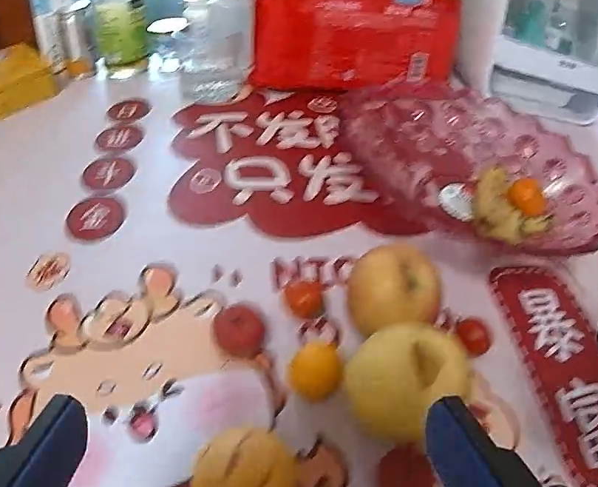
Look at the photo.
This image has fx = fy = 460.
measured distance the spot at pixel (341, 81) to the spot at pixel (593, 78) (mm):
400
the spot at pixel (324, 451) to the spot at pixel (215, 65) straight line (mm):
460
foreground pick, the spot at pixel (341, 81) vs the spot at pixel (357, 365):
spot at pixel (357, 365)
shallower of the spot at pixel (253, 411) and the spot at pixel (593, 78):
spot at pixel (253, 411)
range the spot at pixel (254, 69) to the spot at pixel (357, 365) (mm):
436
